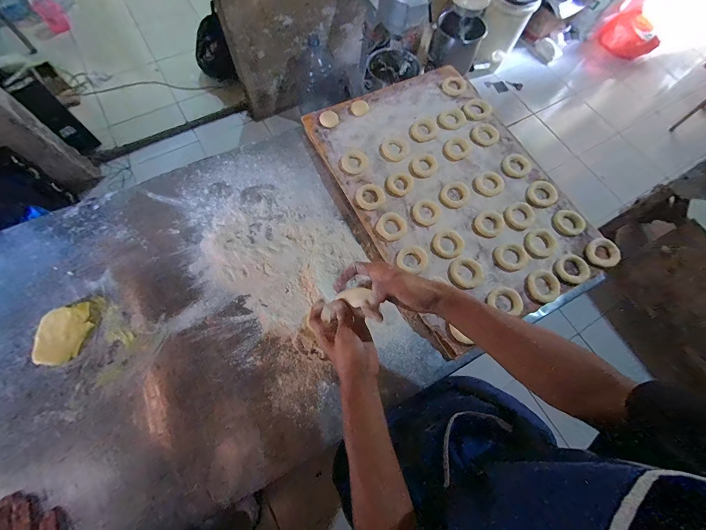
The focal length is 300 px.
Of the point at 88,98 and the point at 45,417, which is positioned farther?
the point at 88,98

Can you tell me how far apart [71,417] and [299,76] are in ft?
5.700

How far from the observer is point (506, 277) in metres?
0.579

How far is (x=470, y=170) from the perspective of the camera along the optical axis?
2.169ft

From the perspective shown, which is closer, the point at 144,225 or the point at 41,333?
the point at 41,333

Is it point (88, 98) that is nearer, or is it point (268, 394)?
point (268, 394)

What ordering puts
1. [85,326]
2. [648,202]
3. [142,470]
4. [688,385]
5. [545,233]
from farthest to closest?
[648,202]
[688,385]
[545,233]
[85,326]
[142,470]

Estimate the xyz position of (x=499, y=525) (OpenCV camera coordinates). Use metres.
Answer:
(0.177, 0.314, 0.364)

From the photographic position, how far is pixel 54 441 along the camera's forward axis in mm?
477

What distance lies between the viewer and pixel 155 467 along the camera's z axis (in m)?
0.475

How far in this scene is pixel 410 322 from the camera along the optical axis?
1.854 ft

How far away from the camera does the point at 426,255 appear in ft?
1.926

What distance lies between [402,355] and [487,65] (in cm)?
236.8

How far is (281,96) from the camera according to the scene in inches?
70.05

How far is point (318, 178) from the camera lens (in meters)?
0.675

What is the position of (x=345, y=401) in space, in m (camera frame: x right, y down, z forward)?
(-0.009, 0.179, 0.396)

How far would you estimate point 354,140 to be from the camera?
0.686 meters

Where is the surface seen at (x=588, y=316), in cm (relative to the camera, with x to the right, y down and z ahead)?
(116.9, 25.3, 149.7)

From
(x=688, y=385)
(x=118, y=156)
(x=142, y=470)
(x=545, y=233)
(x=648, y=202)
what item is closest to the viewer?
(x=142, y=470)

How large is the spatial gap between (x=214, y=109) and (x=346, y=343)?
1.972 m

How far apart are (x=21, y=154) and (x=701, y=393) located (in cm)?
320.0

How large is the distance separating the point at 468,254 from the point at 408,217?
0.457 ft

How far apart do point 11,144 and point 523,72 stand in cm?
296.6
